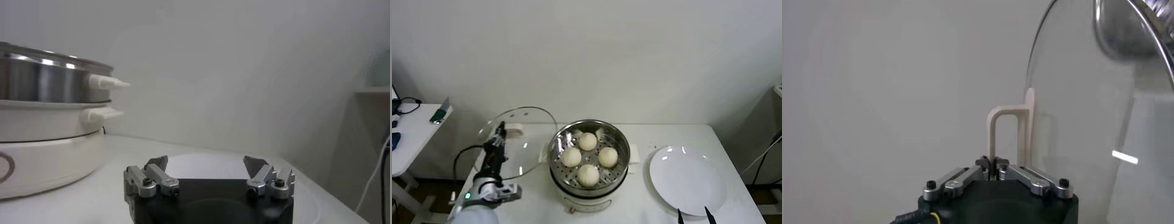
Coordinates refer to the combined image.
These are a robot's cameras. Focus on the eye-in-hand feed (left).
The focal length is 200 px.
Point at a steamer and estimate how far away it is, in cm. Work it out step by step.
Pixel: (49, 130)
Edges: (64, 55), (64, 185)
Size in pixels = 185 - 55 = 130 px
True size: about 21.8 cm
Depth = focal length * true size / size in pixels = 200 * 21.8 / 130 = 33.5 cm
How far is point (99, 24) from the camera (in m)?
0.68
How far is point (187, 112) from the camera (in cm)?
72.1
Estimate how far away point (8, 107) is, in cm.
26.8
